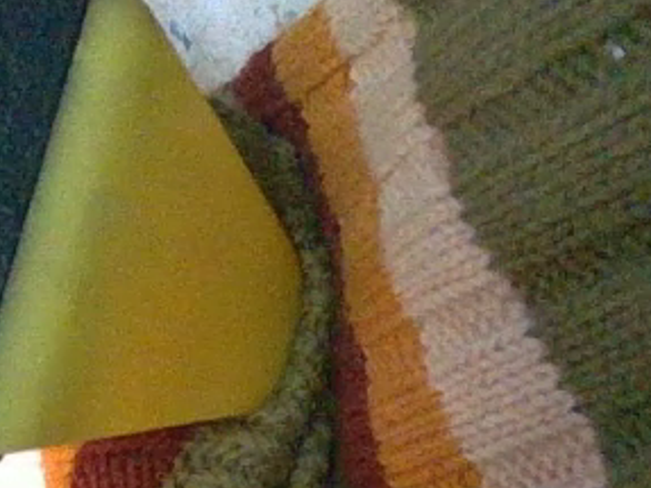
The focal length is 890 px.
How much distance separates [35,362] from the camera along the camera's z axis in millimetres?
59

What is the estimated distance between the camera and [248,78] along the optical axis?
0.317ft

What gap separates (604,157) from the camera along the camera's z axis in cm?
6.6

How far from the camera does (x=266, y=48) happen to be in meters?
0.094

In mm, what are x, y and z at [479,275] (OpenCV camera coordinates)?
(12, 3, 73)

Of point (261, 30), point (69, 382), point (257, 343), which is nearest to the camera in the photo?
point (69, 382)

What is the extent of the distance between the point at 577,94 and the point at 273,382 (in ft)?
0.120

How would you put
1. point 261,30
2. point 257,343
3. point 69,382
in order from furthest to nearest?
point 261,30
point 257,343
point 69,382

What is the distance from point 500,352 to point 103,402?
0.031 metres

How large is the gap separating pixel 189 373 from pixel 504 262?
1.04 inches

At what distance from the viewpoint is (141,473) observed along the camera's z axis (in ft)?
0.253

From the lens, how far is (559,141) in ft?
0.224

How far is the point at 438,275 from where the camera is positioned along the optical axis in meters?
0.075

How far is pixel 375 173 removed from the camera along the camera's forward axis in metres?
0.082

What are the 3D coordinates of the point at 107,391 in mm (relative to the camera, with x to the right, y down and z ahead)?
(-16, 11, 64)

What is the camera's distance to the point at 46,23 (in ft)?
0.199

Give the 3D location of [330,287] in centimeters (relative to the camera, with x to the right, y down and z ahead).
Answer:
(0.0, 0.4, 8.7)

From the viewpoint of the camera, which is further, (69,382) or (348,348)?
(348,348)

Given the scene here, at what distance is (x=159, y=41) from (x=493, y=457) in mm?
41

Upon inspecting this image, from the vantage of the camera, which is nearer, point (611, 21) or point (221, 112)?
point (611, 21)

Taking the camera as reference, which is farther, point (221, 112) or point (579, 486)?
point (221, 112)

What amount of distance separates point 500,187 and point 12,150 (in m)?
0.036
